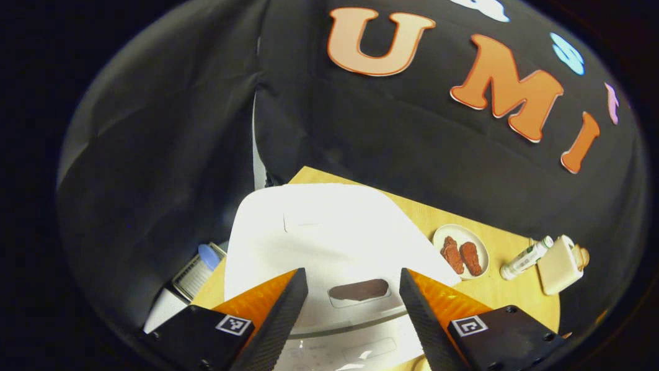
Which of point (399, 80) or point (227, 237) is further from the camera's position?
point (227, 237)

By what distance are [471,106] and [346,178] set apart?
1.734 feet

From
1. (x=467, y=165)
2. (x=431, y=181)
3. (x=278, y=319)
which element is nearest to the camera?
(x=278, y=319)

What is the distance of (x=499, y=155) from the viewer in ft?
1.39

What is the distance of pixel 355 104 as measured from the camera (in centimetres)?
58.8

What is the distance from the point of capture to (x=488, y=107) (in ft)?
1.24

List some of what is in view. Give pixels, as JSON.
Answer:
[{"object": "rice cooker", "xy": [327, 242]}]

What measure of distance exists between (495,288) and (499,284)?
0.03m

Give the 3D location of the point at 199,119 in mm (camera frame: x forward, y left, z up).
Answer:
(523, 438, 250)

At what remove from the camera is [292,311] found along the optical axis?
106mm

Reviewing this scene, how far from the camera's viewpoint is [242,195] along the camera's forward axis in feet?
3.05

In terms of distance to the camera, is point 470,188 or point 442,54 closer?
point 442,54

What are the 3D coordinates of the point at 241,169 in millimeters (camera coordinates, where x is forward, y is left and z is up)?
(848, 407, 88)

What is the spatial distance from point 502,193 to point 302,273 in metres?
0.67

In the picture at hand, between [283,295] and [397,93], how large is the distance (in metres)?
0.60

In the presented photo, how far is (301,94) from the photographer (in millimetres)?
685

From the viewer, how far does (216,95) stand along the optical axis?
54.3cm

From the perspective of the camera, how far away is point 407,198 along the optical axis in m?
0.67
